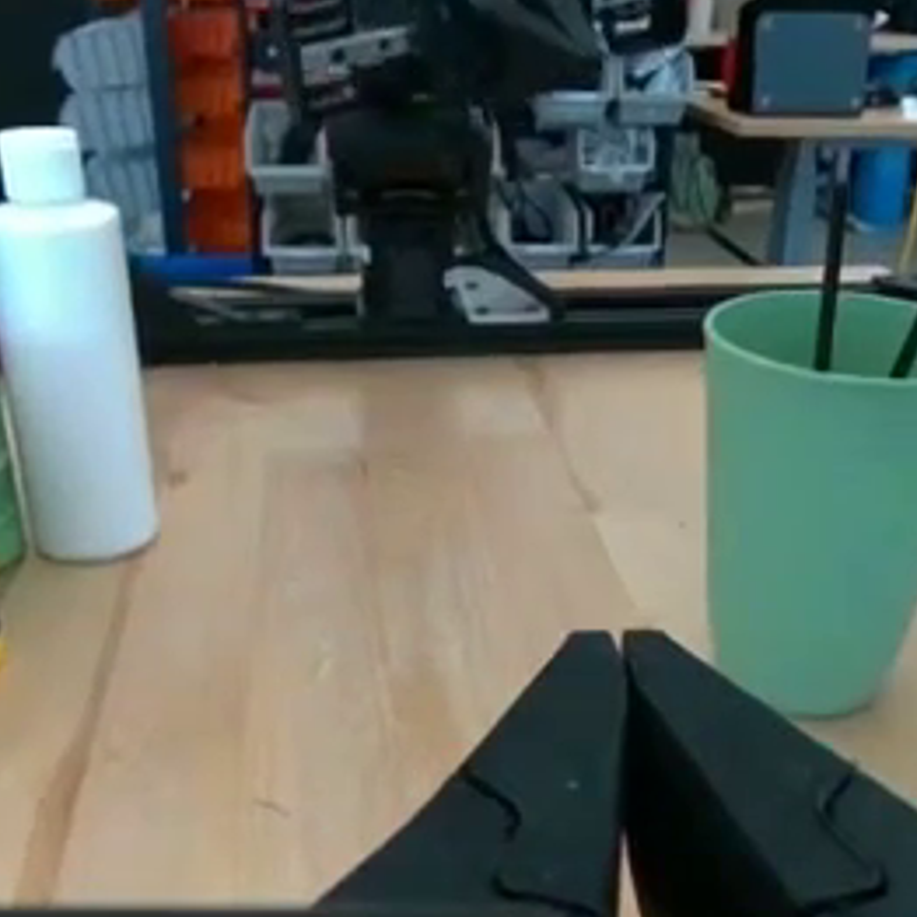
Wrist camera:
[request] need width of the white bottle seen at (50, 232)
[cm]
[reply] ~4.8 cm.
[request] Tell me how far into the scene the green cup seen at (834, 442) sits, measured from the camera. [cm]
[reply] ~31.6 cm.
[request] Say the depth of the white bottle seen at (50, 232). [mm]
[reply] ~398 mm.
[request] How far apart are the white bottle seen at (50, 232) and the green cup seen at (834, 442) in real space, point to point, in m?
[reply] ~0.274 m.
